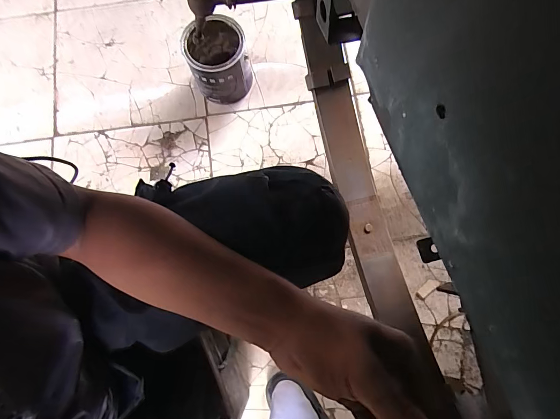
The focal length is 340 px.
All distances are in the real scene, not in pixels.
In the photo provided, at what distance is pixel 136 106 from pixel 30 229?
708 mm

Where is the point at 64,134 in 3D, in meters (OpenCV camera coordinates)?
(-0.546, -0.192, 0.873)

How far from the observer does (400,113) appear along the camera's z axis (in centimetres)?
15.8

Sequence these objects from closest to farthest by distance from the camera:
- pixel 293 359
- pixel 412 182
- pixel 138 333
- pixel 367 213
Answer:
pixel 412 182 → pixel 293 359 → pixel 138 333 → pixel 367 213

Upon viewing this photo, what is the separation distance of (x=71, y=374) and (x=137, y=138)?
64.0 cm

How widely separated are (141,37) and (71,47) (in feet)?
0.604

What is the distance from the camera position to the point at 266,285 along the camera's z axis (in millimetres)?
262

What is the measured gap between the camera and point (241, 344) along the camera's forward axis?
0.770 meters

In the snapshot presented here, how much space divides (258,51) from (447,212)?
0.959 m

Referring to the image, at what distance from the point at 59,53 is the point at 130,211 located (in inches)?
33.00

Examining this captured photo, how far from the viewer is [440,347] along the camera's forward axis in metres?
0.771

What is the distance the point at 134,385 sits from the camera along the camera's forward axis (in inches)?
16.67

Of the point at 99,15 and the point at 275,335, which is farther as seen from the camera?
the point at 99,15

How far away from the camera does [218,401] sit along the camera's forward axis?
556 millimetres

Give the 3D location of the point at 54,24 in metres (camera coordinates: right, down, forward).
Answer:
(-0.600, -0.496, 0.921)

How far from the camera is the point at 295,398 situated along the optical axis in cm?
67.6

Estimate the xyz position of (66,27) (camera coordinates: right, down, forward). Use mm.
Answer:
(-573, -490, 925)

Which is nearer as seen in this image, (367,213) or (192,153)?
(367,213)

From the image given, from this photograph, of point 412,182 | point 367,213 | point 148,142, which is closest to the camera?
point 412,182

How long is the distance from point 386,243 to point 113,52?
85.5 cm

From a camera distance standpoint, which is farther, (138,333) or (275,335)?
(138,333)

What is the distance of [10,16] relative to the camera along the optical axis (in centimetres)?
92.0

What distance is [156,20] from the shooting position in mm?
946
